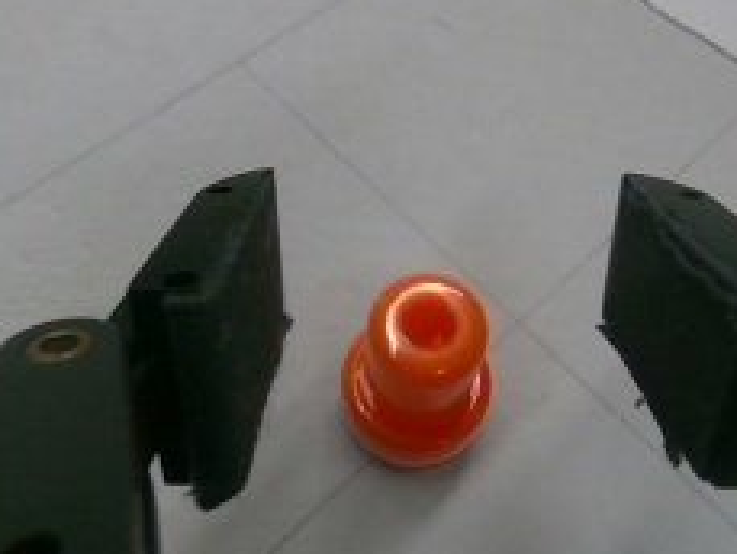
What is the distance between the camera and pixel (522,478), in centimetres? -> 12.4 cm from the camera.
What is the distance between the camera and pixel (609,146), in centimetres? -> 16.0 cm from the camera.
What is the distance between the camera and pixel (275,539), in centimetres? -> 11.9 cm from the camera.
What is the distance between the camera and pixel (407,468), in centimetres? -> 12.3 cm from the camera.
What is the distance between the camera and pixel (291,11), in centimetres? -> 17.7 cm from the camera.
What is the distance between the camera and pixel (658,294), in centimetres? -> 9.5 cm from the camera.
